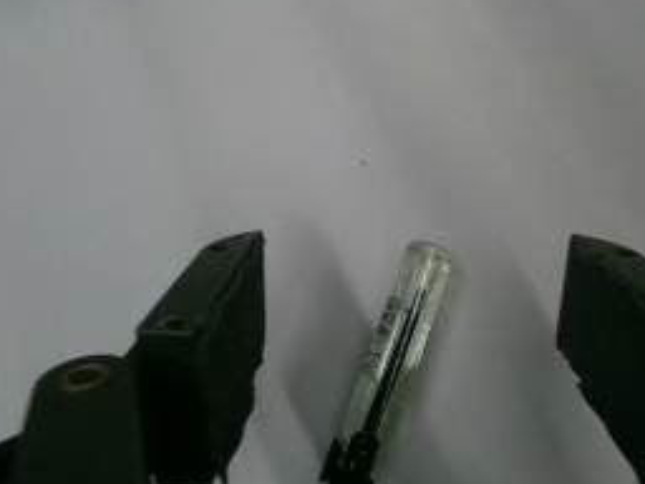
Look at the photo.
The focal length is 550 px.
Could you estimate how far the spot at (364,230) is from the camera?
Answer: ~12.6 cm
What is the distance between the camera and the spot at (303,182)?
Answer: ~13.2 cm
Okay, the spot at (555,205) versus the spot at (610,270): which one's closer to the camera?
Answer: the spot at (610,270)
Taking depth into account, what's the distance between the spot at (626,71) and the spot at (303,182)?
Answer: ~8.4 cm
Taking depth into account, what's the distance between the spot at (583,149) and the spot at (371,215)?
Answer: ~5.2 cm
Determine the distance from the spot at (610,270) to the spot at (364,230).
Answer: ~6.0 cm
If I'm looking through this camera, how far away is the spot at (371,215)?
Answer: ~12.7 cm
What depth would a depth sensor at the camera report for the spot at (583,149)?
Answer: ~12.4 cm
